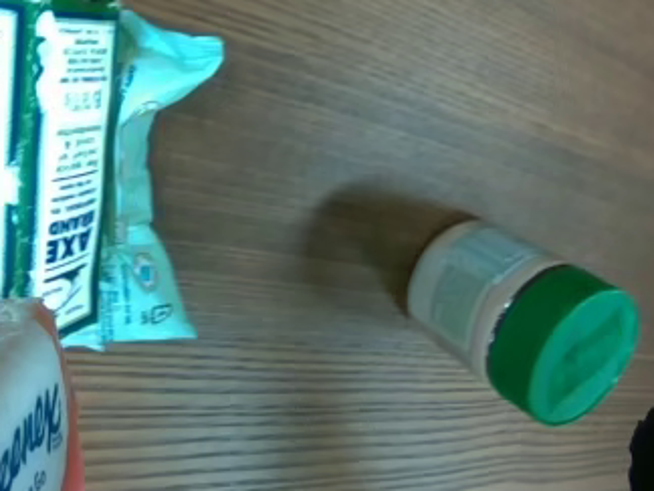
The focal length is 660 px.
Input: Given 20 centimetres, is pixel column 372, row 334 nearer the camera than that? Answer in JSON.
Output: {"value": false}
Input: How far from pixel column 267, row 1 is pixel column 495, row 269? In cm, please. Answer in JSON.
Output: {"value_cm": 14.8}
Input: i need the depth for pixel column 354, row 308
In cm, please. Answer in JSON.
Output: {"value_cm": 31.8}
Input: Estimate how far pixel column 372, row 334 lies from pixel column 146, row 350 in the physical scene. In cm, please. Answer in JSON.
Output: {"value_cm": 11.5}
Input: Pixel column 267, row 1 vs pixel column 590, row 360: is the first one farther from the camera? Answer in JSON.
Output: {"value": false}
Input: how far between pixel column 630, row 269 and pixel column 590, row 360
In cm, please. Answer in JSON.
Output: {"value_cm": 17.1}
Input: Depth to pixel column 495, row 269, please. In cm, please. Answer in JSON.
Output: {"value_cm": 29.0}
